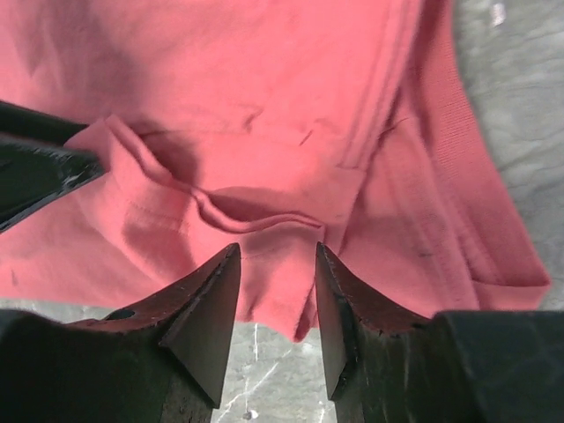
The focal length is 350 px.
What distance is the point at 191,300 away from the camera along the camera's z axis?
0.286 feet

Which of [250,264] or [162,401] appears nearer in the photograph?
[162,401]

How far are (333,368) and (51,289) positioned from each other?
0.965 feet

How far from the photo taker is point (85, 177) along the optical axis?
16.9cm

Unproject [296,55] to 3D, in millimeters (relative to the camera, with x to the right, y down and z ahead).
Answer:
(3, -64, 143)

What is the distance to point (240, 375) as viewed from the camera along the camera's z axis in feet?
0.77

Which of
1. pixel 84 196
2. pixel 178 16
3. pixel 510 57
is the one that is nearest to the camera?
pixel 510 57

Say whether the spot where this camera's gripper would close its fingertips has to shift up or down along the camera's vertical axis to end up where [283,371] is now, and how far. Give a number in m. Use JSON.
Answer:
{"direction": "down", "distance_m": 0.084}

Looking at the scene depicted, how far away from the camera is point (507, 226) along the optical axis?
0.453 feet

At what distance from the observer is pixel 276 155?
15.8cm

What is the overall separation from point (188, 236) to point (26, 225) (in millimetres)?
184

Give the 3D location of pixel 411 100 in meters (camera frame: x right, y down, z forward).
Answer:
(0.047, -0.042, 0.132)

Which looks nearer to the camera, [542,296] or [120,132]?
[542,296]

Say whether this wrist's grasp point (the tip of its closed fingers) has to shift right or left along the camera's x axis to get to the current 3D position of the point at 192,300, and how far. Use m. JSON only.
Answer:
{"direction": "left", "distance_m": 0.019}

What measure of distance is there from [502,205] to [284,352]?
0.480ft

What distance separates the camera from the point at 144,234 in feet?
0.60

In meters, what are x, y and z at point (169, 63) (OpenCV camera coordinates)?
(-0.059, -0.073, 0.170)

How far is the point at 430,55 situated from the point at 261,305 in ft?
0.46

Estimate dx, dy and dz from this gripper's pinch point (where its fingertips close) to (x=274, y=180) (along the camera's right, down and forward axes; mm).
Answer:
(-1, -32, 13)

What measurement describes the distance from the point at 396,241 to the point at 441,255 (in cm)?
1.9

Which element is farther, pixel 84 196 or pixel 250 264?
pixel 84 196

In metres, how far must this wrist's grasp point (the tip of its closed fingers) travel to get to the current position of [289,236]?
0.01

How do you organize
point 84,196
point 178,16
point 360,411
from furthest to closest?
point 84,196 → point 178,16 → point 360,411

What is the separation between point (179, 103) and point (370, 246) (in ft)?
0.38

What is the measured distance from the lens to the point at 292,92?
5.87 inches

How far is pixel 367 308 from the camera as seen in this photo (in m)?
0.08

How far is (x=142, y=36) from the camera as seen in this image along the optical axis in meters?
0.17
